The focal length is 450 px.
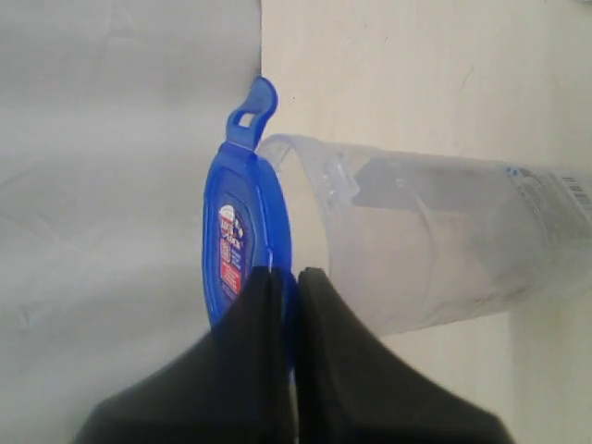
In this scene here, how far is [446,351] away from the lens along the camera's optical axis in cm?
31.4

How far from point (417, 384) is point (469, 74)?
0.27m

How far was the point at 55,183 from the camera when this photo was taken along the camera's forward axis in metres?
0.49

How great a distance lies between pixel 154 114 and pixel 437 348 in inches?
15.88

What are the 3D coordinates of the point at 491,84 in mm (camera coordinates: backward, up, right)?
(-279, 71, 120)

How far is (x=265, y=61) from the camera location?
58.4 centimetres

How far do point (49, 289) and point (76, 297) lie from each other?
0.089 feet

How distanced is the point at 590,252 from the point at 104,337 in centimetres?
47.3

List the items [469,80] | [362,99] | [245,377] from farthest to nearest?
[362,99], [469,80], [245,377]

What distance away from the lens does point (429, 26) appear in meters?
0.33

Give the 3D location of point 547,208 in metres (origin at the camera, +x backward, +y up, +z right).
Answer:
(-0.190, -0.003, 0.104)

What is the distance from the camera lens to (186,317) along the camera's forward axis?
549mm

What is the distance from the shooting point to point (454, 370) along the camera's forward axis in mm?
307

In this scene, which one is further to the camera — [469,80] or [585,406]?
[469,80]

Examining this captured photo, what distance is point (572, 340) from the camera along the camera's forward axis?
0.24m

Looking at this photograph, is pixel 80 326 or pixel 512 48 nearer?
pixel 512 48

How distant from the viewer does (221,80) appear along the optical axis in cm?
58.0
